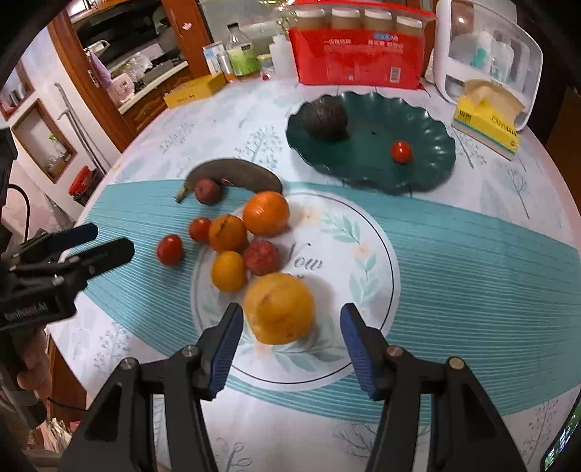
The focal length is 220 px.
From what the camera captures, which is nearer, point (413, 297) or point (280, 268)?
point (413, 297)

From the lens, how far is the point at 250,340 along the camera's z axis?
0.179 meters

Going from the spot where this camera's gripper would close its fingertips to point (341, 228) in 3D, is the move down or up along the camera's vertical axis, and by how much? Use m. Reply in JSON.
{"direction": "up", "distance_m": 0.058}

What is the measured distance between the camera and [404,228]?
203 mm

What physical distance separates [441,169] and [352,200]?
119 mm

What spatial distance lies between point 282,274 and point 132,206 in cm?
31.7

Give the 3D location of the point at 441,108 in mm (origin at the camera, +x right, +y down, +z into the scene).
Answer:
(307, -288, 306)

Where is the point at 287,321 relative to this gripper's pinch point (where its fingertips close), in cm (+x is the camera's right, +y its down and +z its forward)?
(-0.3, 1.0, 0.9)

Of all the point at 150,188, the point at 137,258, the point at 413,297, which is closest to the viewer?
the point at 413,297

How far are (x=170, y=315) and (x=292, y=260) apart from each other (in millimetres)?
141

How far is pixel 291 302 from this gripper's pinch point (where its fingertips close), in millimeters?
12

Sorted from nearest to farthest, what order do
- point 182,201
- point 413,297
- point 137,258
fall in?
point 413,297 → point 137,258 → point 182,201

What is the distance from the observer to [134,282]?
0.750ft

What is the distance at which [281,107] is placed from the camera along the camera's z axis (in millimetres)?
359

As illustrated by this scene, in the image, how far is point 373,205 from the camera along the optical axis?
221 millimetres

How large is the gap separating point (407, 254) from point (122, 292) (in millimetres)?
338

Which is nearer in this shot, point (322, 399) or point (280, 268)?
point (322, 399)

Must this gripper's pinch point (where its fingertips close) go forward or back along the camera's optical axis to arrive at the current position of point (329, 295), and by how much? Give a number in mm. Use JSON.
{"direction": "forward", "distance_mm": 57}

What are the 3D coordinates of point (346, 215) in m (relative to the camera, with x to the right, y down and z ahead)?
(0.057, -0.035, 0.221)

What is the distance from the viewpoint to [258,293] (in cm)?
14.5

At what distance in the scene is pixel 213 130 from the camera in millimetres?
361

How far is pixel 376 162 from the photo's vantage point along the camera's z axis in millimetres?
243

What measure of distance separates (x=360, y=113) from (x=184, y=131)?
35.8 centimetres

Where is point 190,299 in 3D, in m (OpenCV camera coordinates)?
(-0.103, 0.051, 0.206)

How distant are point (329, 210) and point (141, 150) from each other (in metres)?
0.487

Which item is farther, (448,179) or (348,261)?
(448,179)

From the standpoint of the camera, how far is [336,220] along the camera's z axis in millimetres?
220
